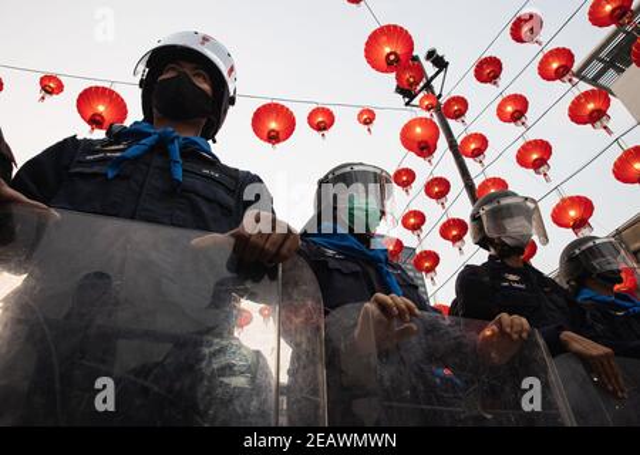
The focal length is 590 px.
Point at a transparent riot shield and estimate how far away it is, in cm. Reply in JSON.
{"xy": [437, 373], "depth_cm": 115.0}
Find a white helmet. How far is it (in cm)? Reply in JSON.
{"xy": [201, 54], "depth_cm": 163.0}
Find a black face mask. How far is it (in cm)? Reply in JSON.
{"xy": [181, 98], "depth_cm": 145.0}
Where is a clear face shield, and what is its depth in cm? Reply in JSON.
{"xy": [356, 199], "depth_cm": 186.4}
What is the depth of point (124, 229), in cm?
103.9
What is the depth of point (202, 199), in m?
1.27
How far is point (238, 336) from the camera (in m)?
0.97
